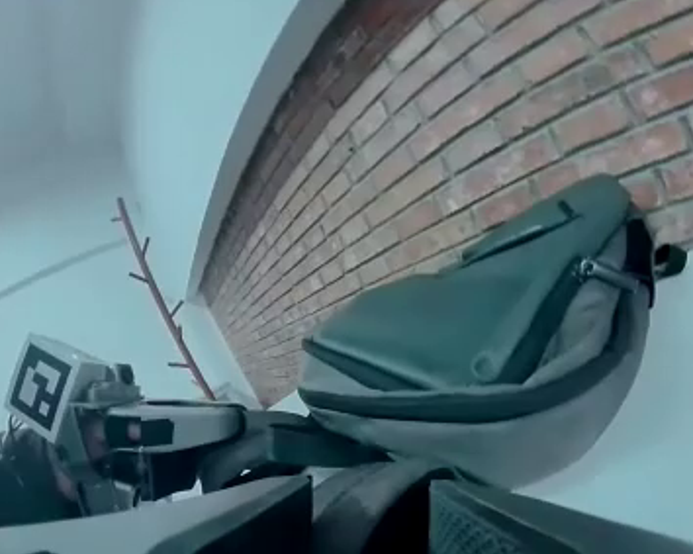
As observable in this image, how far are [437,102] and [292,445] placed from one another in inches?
23.31

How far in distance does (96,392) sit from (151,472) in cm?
7.6

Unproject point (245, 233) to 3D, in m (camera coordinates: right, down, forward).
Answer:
(-0.437, -0.195, 1.294)

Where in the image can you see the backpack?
[504, 339]

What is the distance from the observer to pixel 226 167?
95.6 centimetres

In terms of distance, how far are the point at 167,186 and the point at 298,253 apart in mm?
1027

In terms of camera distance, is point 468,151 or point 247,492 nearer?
point 247,492

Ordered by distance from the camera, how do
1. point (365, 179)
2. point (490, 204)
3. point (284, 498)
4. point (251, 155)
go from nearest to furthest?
point (284, 498) < point (490, 204) < point (365, 179) < point (251, 155)

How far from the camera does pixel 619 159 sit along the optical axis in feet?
1.080

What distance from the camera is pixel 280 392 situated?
170.5 cm

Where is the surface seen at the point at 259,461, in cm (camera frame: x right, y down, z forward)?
(-6.9, 13.7, 19.4)

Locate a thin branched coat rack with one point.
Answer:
[149,282]

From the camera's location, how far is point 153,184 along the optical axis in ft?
5.753

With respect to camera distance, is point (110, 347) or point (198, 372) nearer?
point (198, 372)

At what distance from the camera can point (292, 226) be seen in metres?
0.996

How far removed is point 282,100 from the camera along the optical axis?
83.6cm

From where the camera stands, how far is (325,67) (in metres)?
0.684

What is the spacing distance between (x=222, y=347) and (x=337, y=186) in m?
1.941

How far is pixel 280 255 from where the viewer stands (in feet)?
3.658
